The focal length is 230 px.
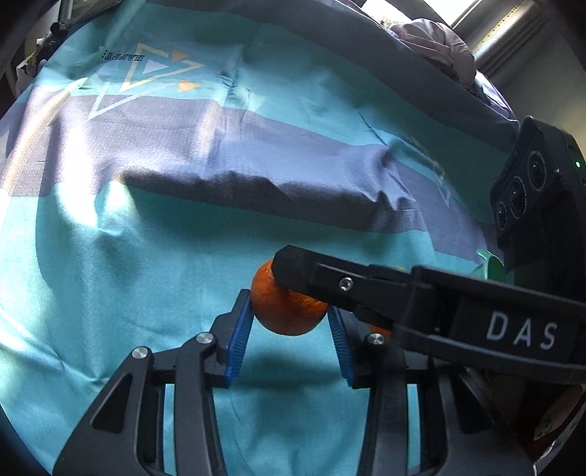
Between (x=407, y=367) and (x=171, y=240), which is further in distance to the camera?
(x=171, y=240)

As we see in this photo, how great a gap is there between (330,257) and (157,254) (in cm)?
11.6

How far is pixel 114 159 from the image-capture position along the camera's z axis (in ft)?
0.43

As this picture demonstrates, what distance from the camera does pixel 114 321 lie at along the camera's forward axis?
0.301ft

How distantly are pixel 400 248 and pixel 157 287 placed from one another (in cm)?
22.1

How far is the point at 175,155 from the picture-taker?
0.16 metres

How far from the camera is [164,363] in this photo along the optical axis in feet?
0.21

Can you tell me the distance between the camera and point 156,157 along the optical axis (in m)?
0.15

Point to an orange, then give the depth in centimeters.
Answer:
(288, 311), 9.9 centimeters

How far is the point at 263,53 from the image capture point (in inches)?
11.05

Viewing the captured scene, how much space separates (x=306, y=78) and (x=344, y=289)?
38.0 centimetres

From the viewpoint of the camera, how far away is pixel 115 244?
10.4 cm

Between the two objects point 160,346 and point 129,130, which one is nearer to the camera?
point 160,346

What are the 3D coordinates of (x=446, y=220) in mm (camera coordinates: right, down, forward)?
(271, -33, 332)

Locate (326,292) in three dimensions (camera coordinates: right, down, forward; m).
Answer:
(0.012, 0.019, 0.077)

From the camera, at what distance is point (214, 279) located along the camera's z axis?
146 millimetres

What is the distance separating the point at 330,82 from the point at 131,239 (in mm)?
398

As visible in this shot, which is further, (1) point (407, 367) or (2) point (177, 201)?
(2) point (177, 201)
